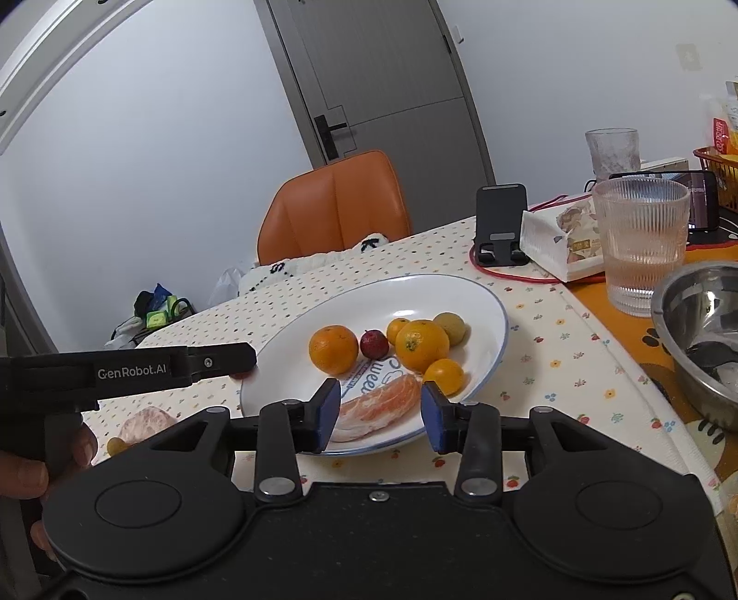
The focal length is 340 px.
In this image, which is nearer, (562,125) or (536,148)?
(562,125)

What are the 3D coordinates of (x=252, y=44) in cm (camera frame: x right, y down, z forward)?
(-65.9, -134.7, 130.9)

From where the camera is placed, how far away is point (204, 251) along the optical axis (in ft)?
5.821

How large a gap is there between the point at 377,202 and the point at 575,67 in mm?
694

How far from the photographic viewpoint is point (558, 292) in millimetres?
285

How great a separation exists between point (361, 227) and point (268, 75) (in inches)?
48.66

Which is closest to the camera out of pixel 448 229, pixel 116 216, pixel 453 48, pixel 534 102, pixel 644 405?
pixel 644 405

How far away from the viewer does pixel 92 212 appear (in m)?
1.573

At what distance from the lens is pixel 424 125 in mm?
1566

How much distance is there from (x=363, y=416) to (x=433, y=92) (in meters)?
1.743

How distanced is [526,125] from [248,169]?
1.343 m

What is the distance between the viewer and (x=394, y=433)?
0.682ft

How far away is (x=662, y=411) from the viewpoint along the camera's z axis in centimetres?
14.1

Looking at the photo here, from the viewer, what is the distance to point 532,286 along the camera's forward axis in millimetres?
312

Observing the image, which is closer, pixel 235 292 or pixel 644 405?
pixel 644 405

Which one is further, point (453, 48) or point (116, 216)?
point (116, 216)

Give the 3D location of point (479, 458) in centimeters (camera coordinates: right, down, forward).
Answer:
(2.2, 3.3, 6.7)

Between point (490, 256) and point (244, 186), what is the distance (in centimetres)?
162.4

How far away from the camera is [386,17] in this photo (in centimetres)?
129.4

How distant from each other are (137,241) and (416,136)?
1724 mm

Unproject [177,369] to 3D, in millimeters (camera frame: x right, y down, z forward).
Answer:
(-89, 28, 132)

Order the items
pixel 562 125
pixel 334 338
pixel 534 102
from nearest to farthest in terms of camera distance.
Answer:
pixel 334 338 → pixel 562 125 → pixel 534 102

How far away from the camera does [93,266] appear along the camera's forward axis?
1.723 meters
